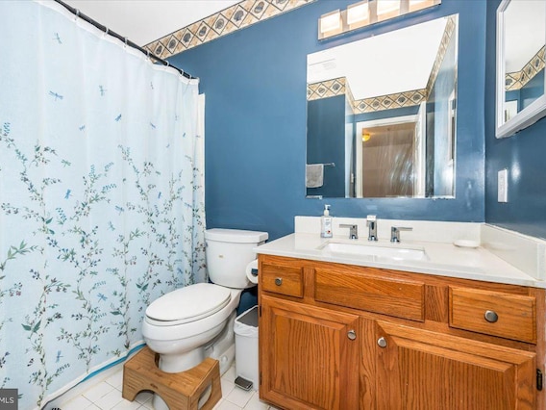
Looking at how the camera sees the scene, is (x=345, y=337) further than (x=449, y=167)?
No

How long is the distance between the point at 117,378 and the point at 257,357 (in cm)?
83

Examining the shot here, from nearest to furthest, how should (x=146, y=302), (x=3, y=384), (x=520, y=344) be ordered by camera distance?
(x=520, y=344), (x=3, y=384), (x=146, y=302)

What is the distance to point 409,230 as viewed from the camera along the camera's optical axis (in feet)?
4.23

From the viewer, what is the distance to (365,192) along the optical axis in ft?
4.66

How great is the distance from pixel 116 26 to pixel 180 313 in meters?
2.12

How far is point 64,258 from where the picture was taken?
1132 mm

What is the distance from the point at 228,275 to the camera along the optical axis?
5.23 feet

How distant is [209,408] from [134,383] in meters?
0.41

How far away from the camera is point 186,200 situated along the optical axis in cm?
178

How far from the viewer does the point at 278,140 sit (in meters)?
1.64

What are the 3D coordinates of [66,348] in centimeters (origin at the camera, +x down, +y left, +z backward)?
(70, 101, -115)

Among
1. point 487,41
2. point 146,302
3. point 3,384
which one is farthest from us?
point 146,302

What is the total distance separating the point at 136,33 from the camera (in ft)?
6.33

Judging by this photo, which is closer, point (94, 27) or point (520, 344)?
point (520, 344)

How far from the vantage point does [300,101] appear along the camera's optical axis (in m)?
1.57

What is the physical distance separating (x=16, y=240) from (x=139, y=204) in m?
0.58

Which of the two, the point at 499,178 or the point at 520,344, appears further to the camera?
the point at 499,178

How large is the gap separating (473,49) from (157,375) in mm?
2174

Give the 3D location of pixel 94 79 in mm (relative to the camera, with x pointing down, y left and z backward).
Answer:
(-652, 931, -1240)

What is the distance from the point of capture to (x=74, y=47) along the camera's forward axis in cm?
115

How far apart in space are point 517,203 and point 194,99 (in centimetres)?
190

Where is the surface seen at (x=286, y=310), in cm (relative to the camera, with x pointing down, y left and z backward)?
(46, -6, -109)
